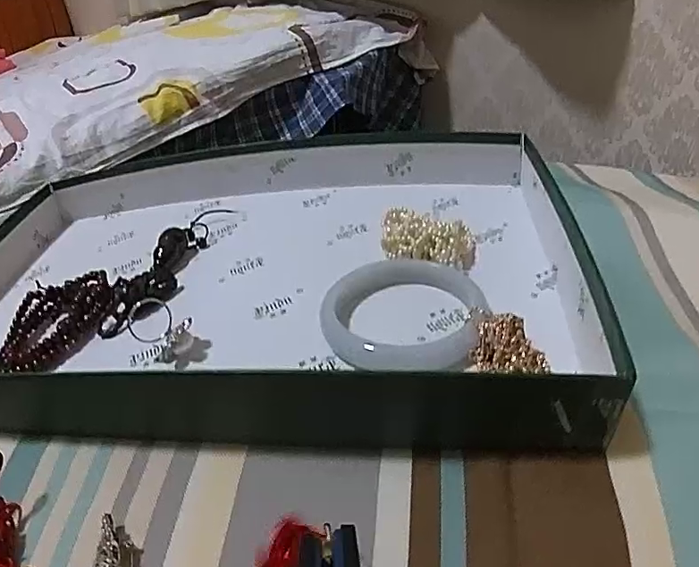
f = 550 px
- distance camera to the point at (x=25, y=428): 190 mm
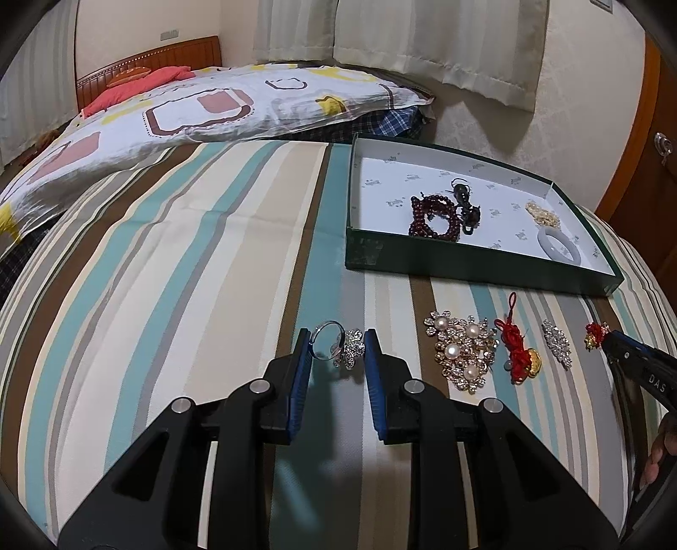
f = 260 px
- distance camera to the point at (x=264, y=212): 220 mm
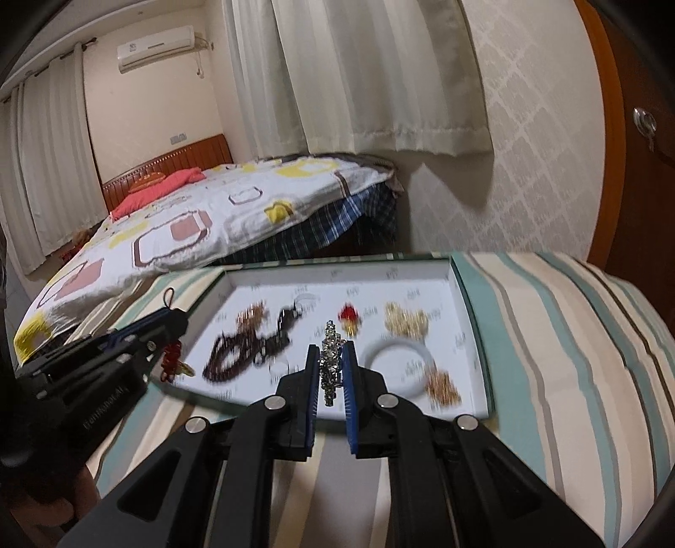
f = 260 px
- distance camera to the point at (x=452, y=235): 811 mm
